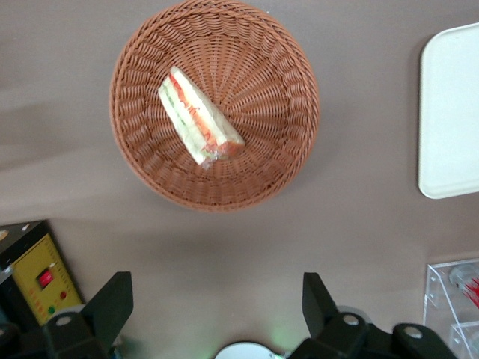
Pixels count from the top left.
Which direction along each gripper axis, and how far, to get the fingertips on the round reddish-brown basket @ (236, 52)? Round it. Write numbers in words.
right by zero inches, up by eight inches and forward by eleven inches
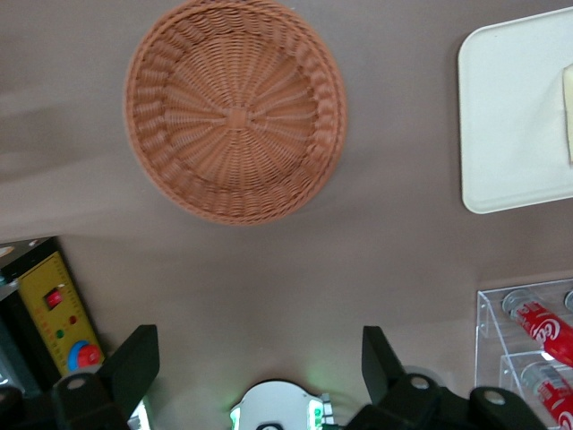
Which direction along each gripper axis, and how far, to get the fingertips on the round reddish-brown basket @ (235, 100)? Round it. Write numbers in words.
left by two inches, up by six inches and forward by fourteen inches
